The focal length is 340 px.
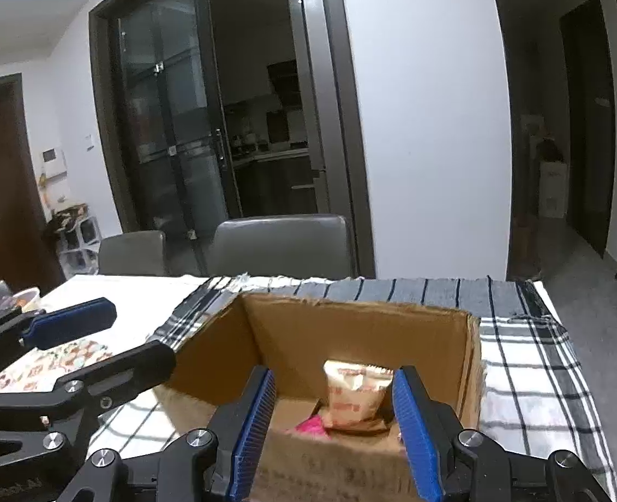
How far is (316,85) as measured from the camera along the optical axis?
1.447 meters

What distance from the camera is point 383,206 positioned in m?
1.372

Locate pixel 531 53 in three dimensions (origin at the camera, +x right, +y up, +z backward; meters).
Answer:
(2.199, 2.118, -2.452)

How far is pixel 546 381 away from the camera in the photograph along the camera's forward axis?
1.043 feet

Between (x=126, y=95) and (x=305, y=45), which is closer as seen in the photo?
(x=305, y=45)

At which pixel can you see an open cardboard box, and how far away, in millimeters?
(362, 486), 164 millimeters

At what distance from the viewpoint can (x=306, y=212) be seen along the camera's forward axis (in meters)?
3.615

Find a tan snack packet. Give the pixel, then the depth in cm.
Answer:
(357, 396), 29.7 cm

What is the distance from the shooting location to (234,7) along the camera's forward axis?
2.958 m

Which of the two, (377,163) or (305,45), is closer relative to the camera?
(377,163)

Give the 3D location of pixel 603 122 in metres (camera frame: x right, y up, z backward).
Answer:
(2.235, 1.093, -1.717)

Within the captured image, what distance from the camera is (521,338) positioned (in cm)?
40.4

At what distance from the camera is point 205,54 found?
1432 mm

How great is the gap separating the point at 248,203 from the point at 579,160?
3.502 meters

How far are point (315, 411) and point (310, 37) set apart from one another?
5.127 ft

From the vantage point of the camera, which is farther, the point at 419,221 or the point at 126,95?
the point at 126,95

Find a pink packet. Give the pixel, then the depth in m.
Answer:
[310, 424], 0.320 m

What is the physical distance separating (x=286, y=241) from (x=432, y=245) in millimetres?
827

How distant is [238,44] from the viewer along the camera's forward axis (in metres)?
3.324

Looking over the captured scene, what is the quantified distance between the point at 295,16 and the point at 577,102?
258.8cm
